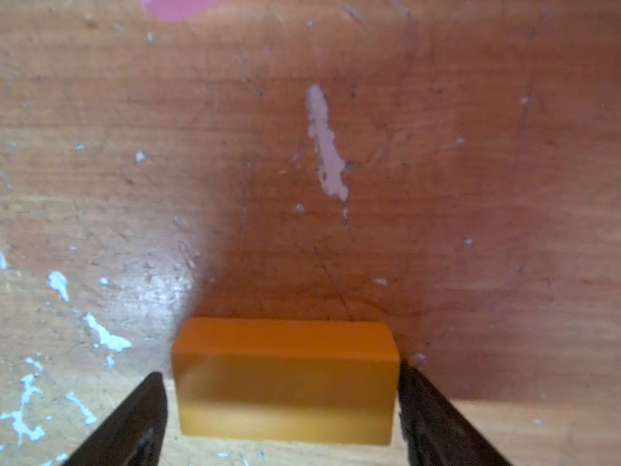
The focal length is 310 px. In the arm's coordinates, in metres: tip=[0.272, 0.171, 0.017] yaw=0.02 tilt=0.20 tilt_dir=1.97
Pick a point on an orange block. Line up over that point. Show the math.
Orange block: pixel (284, 382)
Where the gripper would land: (286, 389)
Offset right in the image ~ 0.000 m
Offset up in the image ~ 0.012 m
Image right, in the arm's axes = (cos(yaw), sin(yaw)) = (cos(0.02), sin(0.02)) = (1.000, 0.020)
Image up, in the arm's axes = (-sin(yaw), cos(yaw)) = (-0.020, 1.000)
Move = offset right * image right + offset up * image up = 0.000 * (1.000, 0.020) + 0.012 * (-0.020, 1.000) = (0.000, 0.012) m
New position = tip + move = (0.272, 0.171) + (0.000, 0.012) = (0.272, 0.183) m
Length of the move = sqrt(0.000**2 + 0.012**2) = 0.012 m
Lined up to begin with (within 0.02 m)? 0.012 < 0.02, so yes
